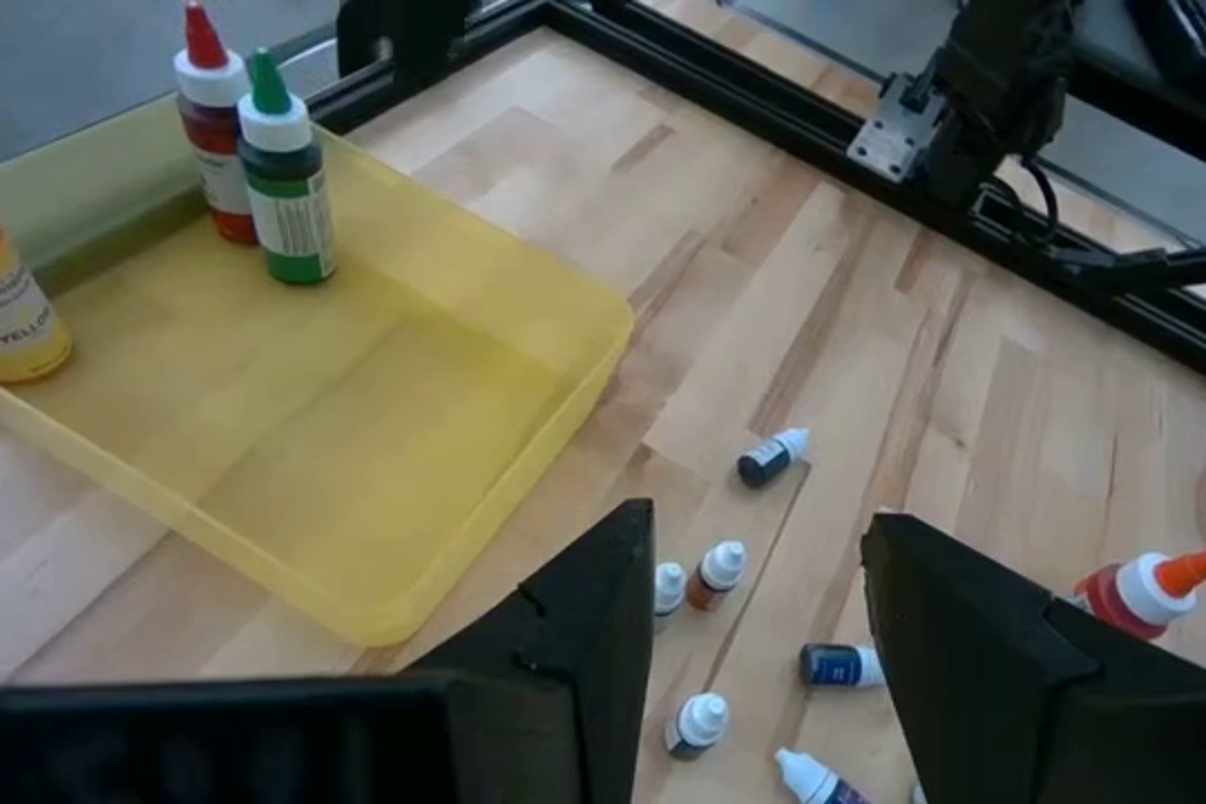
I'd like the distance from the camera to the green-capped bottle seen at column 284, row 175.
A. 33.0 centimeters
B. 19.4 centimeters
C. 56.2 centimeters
A.
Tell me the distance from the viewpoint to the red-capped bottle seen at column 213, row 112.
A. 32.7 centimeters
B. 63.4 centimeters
A.
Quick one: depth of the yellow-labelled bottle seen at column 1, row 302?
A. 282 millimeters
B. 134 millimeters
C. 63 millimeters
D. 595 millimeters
A.
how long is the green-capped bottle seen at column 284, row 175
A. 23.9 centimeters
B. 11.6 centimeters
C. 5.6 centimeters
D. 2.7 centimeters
B.
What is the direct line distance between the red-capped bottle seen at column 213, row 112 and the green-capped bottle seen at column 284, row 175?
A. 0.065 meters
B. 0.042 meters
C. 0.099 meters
B.
